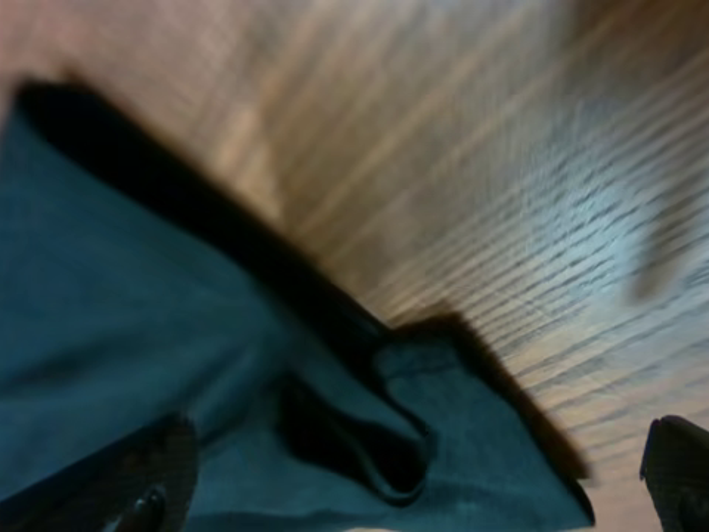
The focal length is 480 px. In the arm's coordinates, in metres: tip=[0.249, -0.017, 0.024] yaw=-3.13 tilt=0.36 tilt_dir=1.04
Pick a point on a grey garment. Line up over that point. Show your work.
Grey garment: pixel (118, 330)
Going straight down, the gripper lands at: (448, 310)
Error right in the image ~ -0.101 m
Error up in the image ~ -0.025 m
Image right, in the arm's axes = (cos(yaw), sin(yaw)) = (cos(-3.13), sin(-3.13)) = (-1.000, -0.012)
Image up, in the arm's axes = (-sin(yaw), cos(yaw)) = (0.012, -1.000)
Move = error right * image right + error up * image up = -0.101 * (-1.000, -0.012) + (-0.025) * (0.012, -1.000) = (0.101, 0.026) m
New position = tip + move = (0.249, -0.017) + (0.101, 0.026) = (0.350, 0.009) m
Length of the move = sqrt(0.101**2 + 0.026**2) = 0.104 m
Lined up to begin with (within 0.02 m)? 0.104 >= 0.02, so no
